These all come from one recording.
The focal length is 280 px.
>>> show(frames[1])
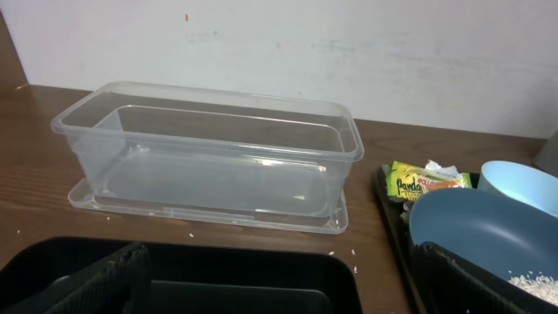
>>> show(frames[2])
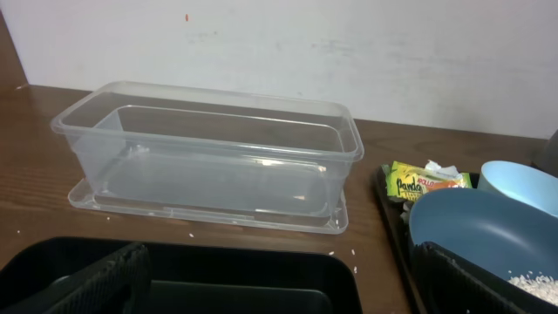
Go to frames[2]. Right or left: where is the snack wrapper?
right
